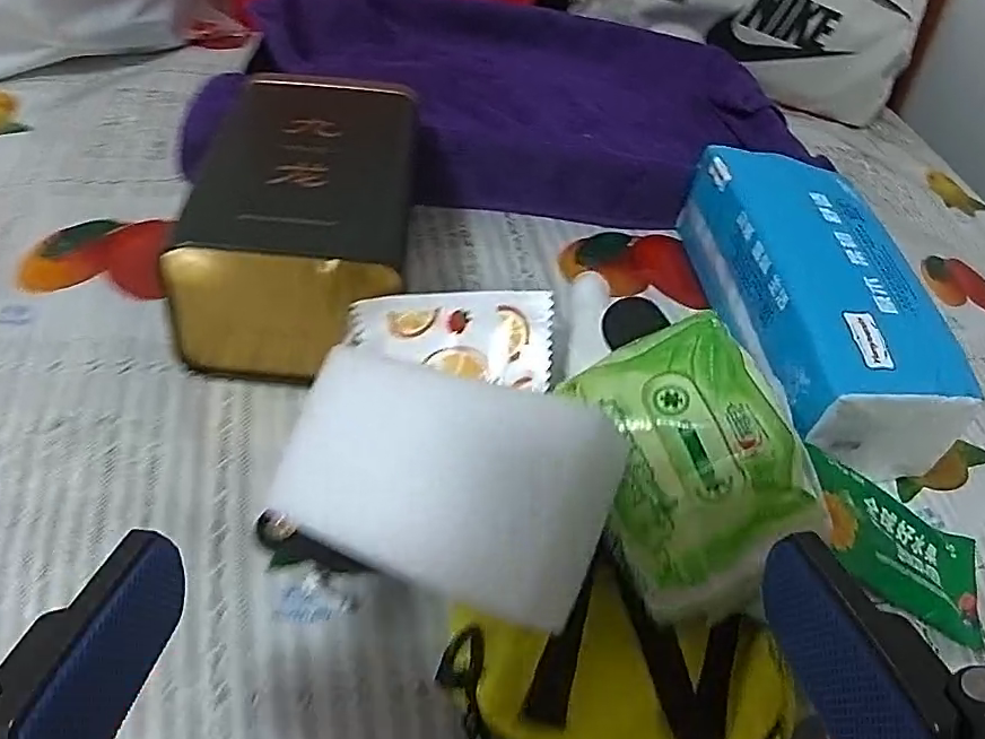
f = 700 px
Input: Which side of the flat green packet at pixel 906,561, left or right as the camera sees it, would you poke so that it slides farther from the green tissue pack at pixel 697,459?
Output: left
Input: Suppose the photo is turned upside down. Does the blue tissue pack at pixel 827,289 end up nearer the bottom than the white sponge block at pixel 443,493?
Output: yes
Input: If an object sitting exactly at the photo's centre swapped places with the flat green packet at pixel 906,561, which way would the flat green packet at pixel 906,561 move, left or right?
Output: left
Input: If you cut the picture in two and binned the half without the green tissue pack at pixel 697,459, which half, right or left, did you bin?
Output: left
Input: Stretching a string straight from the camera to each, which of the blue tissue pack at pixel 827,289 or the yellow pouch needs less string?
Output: the yellow pouch
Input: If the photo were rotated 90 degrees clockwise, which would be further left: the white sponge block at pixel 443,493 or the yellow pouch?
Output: the yellow pouch
